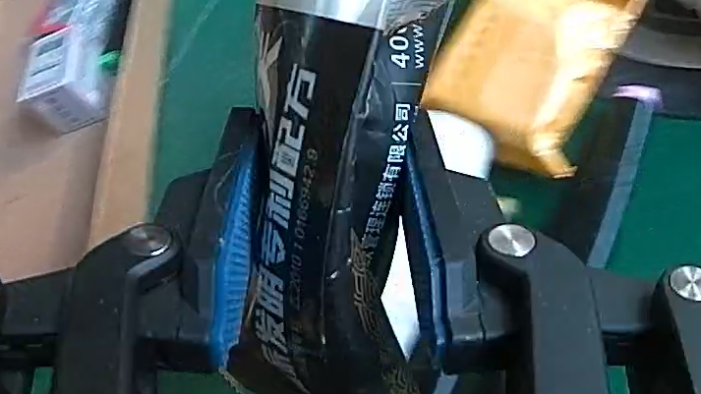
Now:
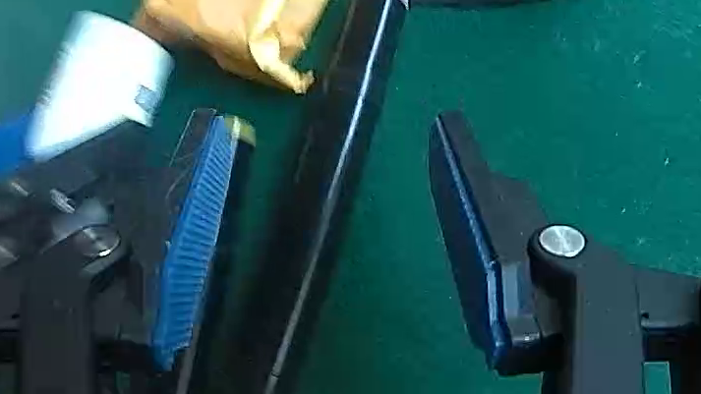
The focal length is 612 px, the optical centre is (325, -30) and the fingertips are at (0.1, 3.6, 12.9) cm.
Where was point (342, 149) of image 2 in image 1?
[607, 226]
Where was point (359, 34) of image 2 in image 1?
[614, 134]
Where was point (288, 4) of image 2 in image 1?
[565, 104]
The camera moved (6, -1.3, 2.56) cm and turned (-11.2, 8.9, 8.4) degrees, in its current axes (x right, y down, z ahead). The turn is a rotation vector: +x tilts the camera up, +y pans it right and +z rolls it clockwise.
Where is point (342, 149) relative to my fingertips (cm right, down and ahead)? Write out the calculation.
In image 1: (607, 226)
Lens distortion: too large to triangulate
Depth by eye ≈ 15.1 cm
Right of the camera ≈ 0.4 cm
Down from the camera ≈ 4.6 cm
Offset = (right, down, depth) − fingertips = (0.4, 4.6, 15.1) − (0.1, 3.6, 12.9) = (0.3, 1.0, 2.2) cm
If I closed now, would that point be between the fingertips? no
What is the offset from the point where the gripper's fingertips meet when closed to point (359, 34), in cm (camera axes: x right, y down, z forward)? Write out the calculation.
In image 1: (614, 134)
Lens distortion: too large to triangulate
Depth by eye ≈ 16.5 cm
Right of the camera = (x − centre x) × depth / focal length = (359 − 325) × 16.5 / 612 = 0.9 cm
Down from the camera = (y − centre y) × depth / focal length = (34 − (-30)) × 16.5 / 612 = 1.7 cm
Offset = (right, down, depth) − fingertips = (0.9, 1.7, 16.5) − (0.1, 3.6, 12.9) = (0.8, -1.9, 3.6) cm
If I closed now, would that point be between the fingertips? no
